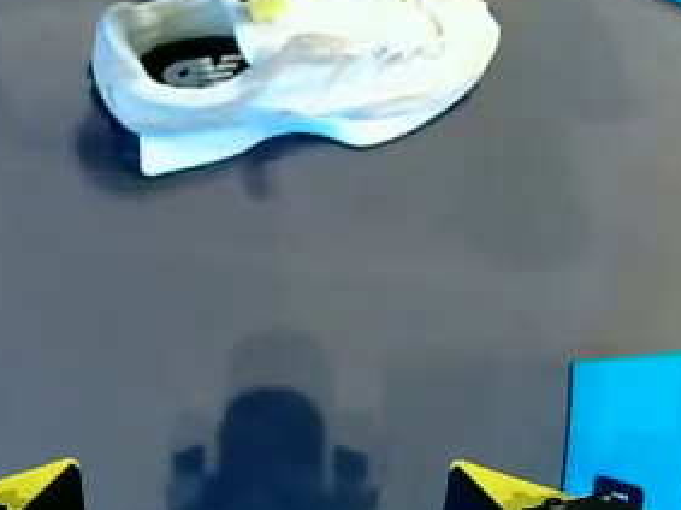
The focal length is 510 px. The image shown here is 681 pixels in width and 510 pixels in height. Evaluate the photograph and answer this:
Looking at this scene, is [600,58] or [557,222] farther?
[600,58]

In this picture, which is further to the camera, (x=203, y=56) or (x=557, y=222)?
(x=557, y=222)

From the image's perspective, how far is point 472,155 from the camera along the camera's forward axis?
1.226ft

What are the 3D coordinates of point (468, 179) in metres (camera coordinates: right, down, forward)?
(0.096, -0.057, 0.369)

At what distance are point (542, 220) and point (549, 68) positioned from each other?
145 mm

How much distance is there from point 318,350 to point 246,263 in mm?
75

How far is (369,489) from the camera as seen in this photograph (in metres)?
0.313

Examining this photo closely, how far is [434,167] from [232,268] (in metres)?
0.163

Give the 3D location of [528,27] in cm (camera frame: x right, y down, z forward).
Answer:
(17.8, -20.8, 41.2)

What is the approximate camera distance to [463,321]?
0.345 meters

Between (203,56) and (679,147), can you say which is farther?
(679,147)

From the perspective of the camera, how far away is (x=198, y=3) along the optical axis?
29.1cm

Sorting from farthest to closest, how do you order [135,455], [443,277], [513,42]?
[513,42]
[443,277]
[135,455]

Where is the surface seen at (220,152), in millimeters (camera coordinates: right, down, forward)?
(-83, -73, 344)

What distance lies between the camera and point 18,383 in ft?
0.977

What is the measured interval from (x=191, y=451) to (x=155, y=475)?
31mm

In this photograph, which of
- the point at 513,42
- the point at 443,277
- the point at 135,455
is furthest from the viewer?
the point at 513,42

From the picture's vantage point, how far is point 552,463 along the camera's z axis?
0.330 m

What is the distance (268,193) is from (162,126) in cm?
8.7

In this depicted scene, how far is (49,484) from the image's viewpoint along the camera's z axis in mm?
82

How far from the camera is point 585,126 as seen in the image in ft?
1.295

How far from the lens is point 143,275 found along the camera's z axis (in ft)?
1.070

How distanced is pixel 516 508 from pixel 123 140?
1.150 ft
